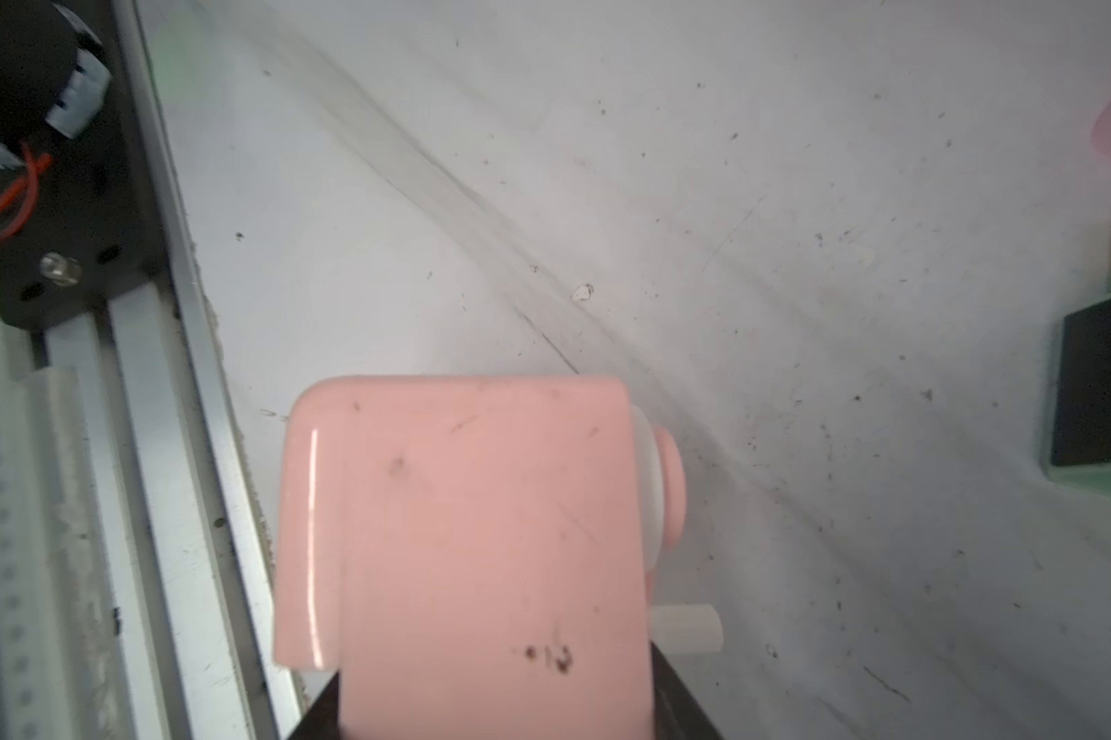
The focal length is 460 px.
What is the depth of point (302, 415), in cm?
8.5
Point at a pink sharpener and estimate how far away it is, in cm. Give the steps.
Position in the image: (466, 509)
Edges: (274, 598), (648, 598)
Apparent span = 648 − 274 = 374 px
Physical span ≈ 6.4 cm
Distance from the camera = focal length × physical span ÷ apparent span = 460 × 6.4 ÷ 374 = 7.9 cm
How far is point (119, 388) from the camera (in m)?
0.182
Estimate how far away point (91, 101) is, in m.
0.192
